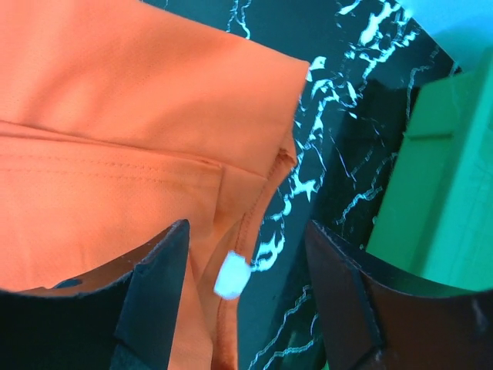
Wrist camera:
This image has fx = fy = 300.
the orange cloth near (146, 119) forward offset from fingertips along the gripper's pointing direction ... 4.6 centimeters
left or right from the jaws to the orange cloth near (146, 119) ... left
